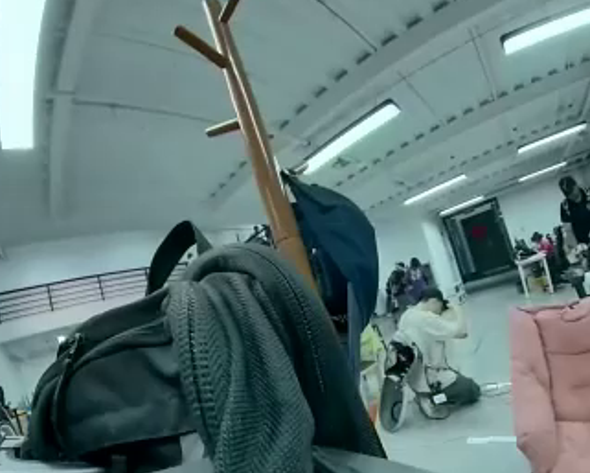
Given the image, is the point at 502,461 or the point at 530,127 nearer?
the point at 502,461

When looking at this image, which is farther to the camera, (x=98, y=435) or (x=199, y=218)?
(x=199, y=218)

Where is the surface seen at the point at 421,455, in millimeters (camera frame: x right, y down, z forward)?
(827, 1329, 1291)

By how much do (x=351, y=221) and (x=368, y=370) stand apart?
254.9 cm

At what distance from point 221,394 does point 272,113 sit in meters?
2.79

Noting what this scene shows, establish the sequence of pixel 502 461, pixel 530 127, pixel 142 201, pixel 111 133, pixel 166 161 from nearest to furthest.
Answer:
pixel 502 461, pixel 111 133, pixel 166 161, pixel 142 201, pixel 530 127

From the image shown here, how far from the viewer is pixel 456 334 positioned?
169.6 cm

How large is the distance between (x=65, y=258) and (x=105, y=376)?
4514 millimetres

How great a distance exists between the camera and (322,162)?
2968 mm

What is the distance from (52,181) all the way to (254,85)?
5.854 feet

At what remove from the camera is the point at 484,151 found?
14.066ft

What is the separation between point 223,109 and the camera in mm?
2330

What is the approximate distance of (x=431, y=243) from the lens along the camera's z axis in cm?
462.8

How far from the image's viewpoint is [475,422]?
55.84 inches

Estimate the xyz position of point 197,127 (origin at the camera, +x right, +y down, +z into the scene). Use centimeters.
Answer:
(-83.7, -97.5, 241.5)

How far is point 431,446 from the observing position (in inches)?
53.16

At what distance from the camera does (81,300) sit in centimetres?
353.1

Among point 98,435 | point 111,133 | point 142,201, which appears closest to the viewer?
point 98,435

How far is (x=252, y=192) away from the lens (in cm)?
364.6

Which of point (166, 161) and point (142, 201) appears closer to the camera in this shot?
point (166, 161)

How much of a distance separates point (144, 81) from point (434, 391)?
2.97m

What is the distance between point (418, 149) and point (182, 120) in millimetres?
2984

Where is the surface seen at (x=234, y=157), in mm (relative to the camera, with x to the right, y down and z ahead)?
(-642, -861, 3029)
